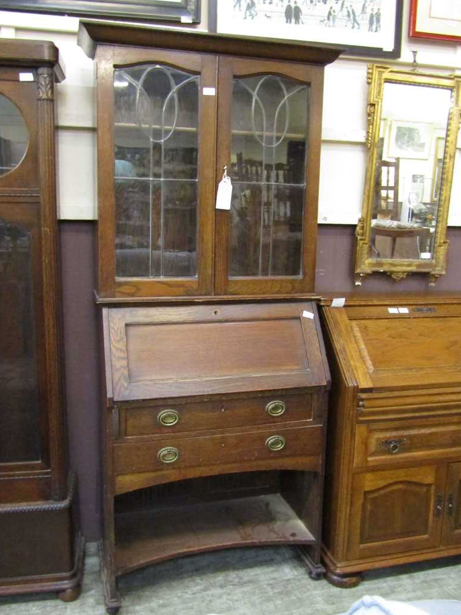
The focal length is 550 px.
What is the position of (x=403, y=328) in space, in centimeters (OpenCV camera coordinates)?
(70, 8, 226)

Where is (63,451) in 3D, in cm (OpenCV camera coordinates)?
(-62, 54, 207)

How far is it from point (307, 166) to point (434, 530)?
1.55 meters

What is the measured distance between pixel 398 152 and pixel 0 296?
180 centimetres

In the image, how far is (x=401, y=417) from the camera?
84.1 inches

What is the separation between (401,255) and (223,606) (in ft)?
5.49

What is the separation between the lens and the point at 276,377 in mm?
2056

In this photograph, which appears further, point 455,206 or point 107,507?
point 455,206

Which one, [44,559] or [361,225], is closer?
[44,559]

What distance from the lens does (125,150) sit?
1944 mm

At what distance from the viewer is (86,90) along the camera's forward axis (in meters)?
2.18

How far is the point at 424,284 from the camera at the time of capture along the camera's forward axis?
107 inches

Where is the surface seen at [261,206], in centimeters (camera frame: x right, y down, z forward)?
(12, -39, 213)

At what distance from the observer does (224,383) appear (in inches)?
78.4

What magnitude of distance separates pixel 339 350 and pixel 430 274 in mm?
836

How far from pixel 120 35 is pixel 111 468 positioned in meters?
1.47

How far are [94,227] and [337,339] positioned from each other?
1.07 metres

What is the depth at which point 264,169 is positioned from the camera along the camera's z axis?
2.11 metres

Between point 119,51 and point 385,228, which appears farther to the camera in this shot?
point 385,228

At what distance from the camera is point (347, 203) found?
2.55 m

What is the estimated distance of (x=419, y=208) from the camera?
8.41 ft
